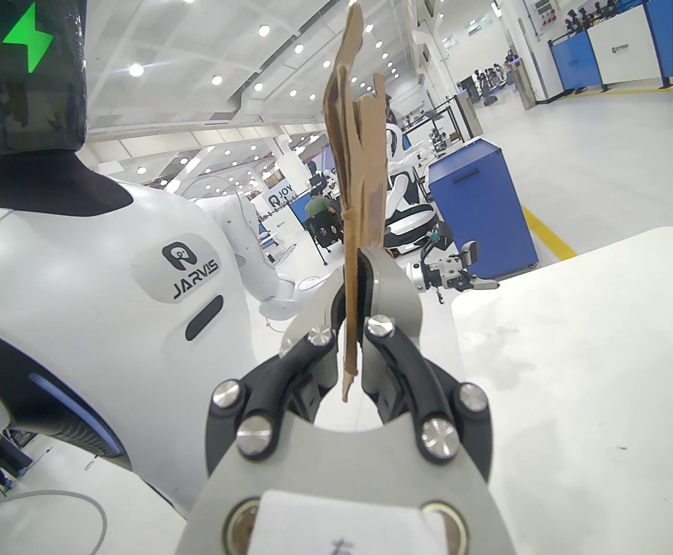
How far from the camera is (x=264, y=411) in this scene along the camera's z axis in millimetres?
63

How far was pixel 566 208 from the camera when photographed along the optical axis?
2.059m

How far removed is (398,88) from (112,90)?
5.704 metres

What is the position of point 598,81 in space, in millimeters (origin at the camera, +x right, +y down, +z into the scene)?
(4180, -3032, 3810)

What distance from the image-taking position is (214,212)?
0.451 m

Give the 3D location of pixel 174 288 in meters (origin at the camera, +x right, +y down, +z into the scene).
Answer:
(-0.171, 0.023, 0.248)

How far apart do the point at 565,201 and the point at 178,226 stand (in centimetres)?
285.9

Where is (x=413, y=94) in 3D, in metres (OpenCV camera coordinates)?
(1.596, -3.918, 5.702)

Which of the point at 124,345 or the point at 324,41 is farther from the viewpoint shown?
the point at 324,41

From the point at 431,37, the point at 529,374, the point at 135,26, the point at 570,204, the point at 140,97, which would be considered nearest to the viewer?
the point at 529,374

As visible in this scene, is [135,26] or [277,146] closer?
[135,26]

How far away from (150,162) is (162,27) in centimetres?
237.6

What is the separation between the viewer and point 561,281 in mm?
634

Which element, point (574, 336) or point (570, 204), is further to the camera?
point (570, 204)

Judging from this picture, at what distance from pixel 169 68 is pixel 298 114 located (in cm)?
308.8

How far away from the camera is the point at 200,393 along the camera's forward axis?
0.278 metres

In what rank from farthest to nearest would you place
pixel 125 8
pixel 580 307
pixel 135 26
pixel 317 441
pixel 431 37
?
pixel 431 37 → pixel 135 26 → pixel 125 8 → pixel 580 307 → pixel 317 441

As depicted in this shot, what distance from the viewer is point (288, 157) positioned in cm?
580.9

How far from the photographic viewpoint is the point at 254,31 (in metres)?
4.370

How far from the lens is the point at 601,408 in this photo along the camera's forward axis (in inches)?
15.08

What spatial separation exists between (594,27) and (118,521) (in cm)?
768.0

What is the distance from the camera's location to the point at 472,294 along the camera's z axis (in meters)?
0.767

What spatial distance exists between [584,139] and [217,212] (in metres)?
4.237
